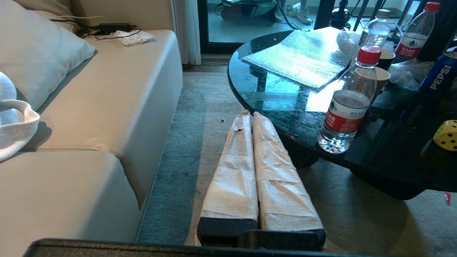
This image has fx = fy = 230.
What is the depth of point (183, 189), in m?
0.933
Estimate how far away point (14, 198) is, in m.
0.406
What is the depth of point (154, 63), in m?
0.815
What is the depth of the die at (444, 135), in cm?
49.3
